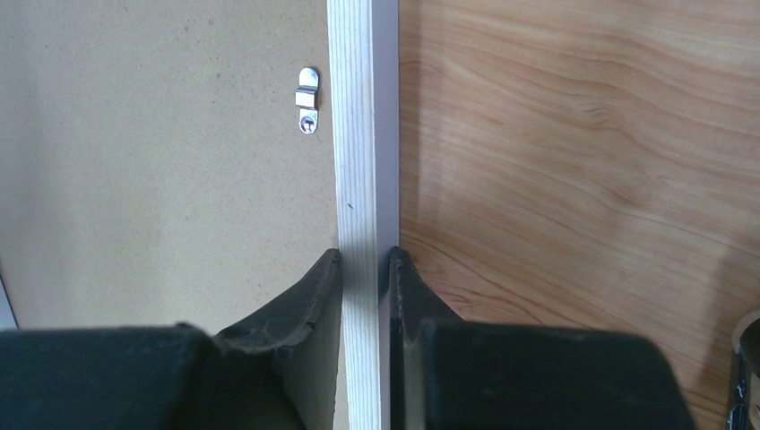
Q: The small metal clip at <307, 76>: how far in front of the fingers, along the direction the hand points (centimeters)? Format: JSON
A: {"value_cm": 4.3}
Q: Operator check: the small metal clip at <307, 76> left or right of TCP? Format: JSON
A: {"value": "left"}
